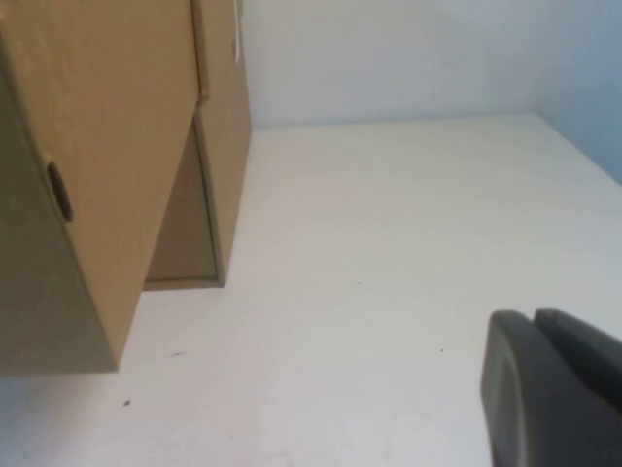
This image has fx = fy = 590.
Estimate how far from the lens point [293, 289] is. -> 42.6 cm
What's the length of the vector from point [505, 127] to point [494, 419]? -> 62.7 cm
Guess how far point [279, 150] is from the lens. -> 67.0 cm
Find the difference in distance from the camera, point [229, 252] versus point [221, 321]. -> 6.4 cm
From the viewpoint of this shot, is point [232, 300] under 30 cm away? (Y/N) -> N
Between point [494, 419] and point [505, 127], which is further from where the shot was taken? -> Point [505, 127]
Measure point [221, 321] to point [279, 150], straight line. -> 31.5 cm
